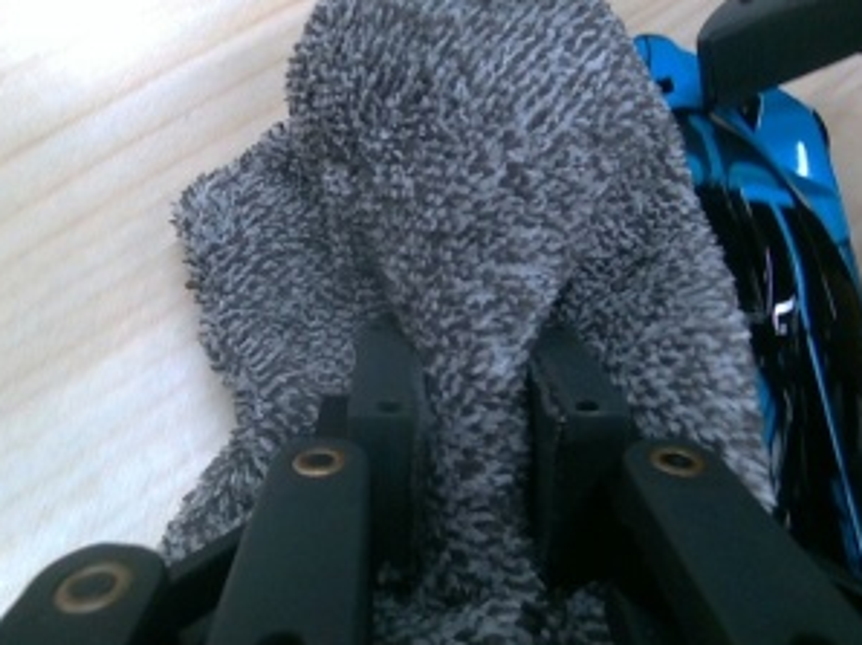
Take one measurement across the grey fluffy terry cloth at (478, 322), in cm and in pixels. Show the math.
True span ~ 7.9 cm
Endpoints: (203, 322), (741, 322)
Span in pixels = 741 - 203 = 538 px
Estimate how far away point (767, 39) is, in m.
0.128
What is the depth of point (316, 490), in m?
0.062
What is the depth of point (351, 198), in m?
0.085
